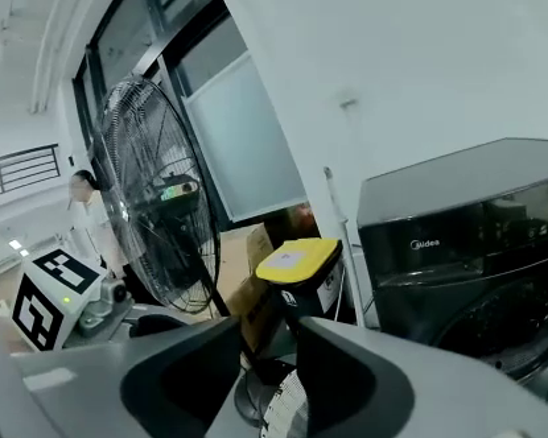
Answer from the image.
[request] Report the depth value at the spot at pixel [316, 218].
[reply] 113.0 centimeters
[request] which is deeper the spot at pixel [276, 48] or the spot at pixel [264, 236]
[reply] the spot at pixel [264, 236]
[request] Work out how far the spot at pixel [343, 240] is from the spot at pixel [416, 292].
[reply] 30.6 centimeters
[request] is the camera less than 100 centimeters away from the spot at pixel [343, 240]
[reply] yep
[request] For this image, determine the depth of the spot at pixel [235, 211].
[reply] 181.7 centimeters
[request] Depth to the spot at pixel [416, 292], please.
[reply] 30.8 centimeters
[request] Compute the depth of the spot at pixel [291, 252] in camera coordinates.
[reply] 107.3 centimeters
